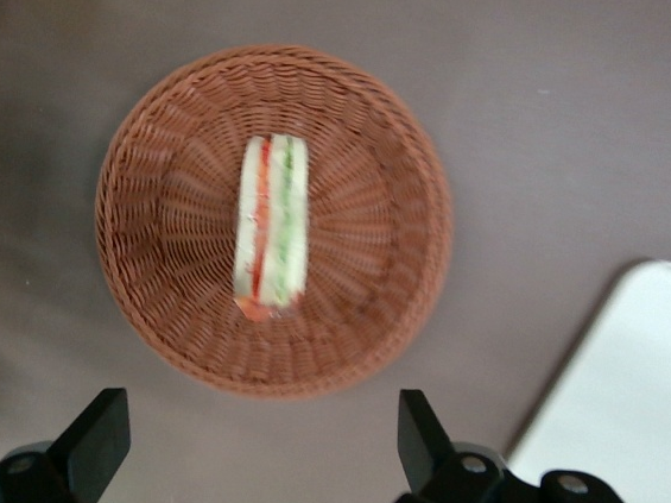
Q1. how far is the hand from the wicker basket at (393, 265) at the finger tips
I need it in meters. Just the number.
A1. 0.268

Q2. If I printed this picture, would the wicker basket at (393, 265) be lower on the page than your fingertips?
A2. No

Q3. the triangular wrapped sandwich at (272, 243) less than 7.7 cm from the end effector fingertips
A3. No

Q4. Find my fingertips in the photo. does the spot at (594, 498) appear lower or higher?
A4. Lower

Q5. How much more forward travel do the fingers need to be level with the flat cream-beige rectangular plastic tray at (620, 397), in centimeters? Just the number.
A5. 24.8

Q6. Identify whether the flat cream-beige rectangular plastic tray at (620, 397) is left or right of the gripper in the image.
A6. right

